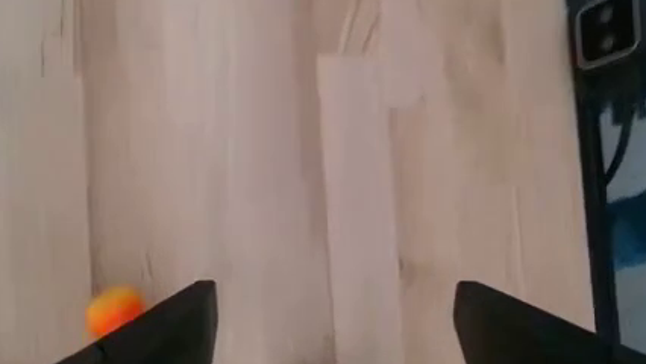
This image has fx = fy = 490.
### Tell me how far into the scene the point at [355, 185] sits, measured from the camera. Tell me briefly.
The camera is 31.1 centimeters from the point at [355, 185].

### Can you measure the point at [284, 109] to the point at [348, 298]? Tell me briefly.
I get 12.1 centimeters.

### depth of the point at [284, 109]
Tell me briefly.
Approximately 30.3 centimeters.

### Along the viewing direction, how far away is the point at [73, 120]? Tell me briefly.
I'd estimate 26.6 centimeters.

